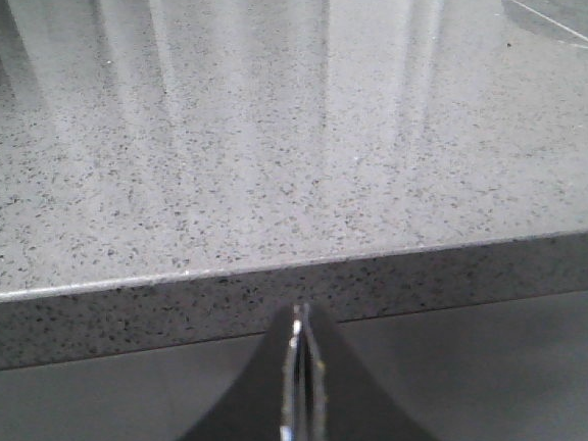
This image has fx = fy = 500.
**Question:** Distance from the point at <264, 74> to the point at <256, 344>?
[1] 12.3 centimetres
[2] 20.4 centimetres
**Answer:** [2] 20.4 centimetres

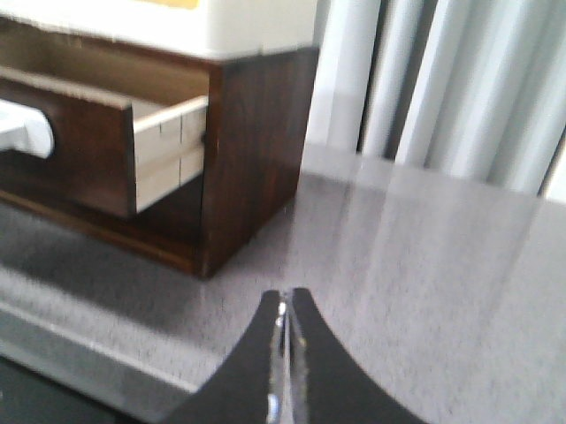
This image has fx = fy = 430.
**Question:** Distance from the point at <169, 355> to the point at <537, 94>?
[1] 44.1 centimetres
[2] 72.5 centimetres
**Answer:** [2] 72.5 centimetres

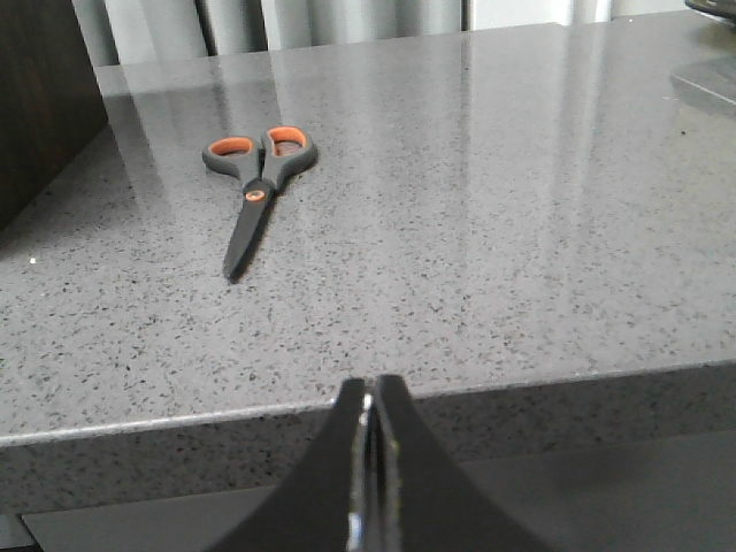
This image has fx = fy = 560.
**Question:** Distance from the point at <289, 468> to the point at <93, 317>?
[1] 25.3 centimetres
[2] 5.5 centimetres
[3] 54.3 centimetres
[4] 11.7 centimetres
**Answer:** [4] 11.7 centimetres

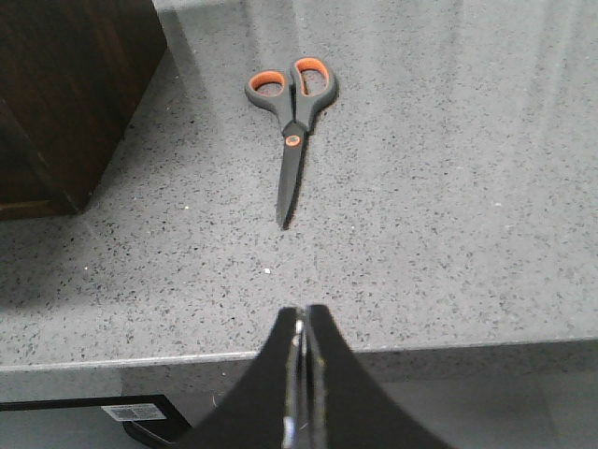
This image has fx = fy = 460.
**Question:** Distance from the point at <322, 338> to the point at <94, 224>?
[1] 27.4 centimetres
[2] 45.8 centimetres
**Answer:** [1] 27.4 centimetres

